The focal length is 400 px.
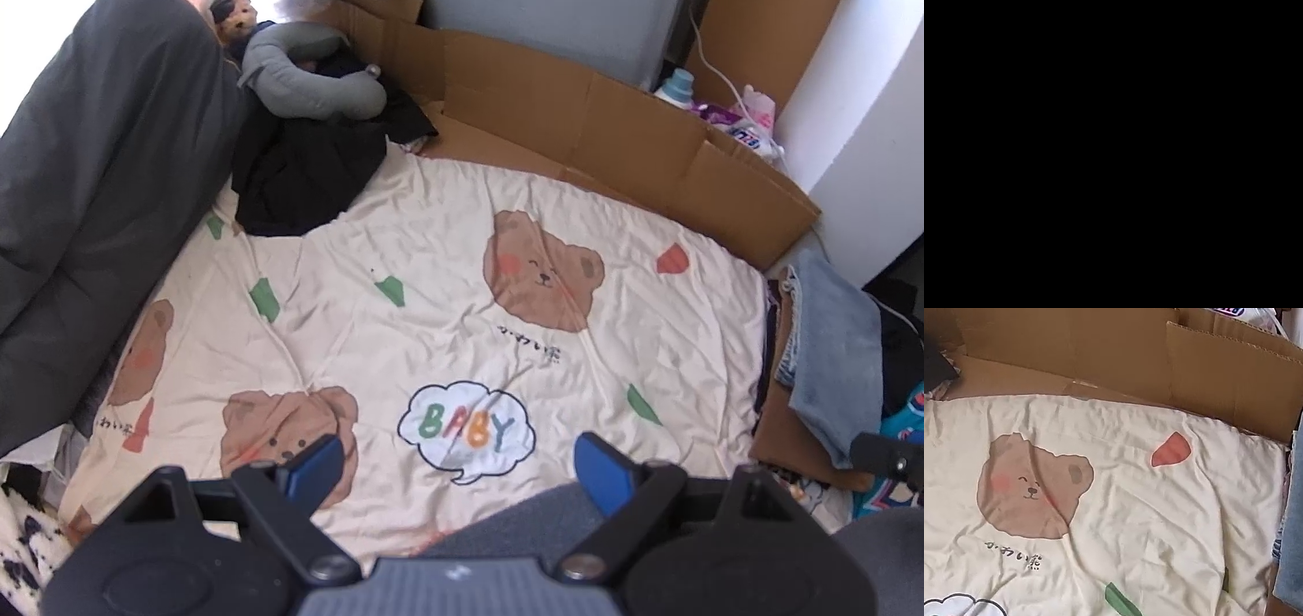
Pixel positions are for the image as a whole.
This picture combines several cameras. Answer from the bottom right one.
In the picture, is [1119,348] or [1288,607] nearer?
[1288,607]

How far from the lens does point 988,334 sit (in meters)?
0.845

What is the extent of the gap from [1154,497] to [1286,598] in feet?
0.936

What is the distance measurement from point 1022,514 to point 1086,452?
153 millimetres

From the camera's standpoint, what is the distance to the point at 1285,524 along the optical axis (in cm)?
44.2

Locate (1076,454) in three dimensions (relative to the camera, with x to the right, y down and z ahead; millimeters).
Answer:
(-63, -15, 704)

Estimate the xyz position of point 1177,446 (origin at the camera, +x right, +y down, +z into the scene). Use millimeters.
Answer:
(108, -27, 694)

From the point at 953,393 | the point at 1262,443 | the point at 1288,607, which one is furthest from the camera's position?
the point at 953,393

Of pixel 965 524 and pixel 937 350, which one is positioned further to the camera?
pixel 937 350

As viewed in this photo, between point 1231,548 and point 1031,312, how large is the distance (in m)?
0.556

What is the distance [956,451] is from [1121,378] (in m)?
0.336

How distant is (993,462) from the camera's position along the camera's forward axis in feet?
2.306

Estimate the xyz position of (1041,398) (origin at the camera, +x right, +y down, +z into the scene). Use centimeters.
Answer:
(-13.5, -12.7, 78.9)

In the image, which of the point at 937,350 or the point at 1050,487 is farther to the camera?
the point at 937,350

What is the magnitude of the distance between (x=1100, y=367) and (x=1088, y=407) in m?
0.088

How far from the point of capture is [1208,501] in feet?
2.038

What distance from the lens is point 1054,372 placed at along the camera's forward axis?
86.1 centimetres

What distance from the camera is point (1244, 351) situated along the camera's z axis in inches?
22.64

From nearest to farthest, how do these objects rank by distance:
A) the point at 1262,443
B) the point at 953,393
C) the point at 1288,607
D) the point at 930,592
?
the point at 1288,607 → the point at 930,592 → the point at 1262,443 → the point at 953,393

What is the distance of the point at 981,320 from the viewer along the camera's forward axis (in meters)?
0.817

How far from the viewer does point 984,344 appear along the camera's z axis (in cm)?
88.0

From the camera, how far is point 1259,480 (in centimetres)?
63.4

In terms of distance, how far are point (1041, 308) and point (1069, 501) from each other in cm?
37.4
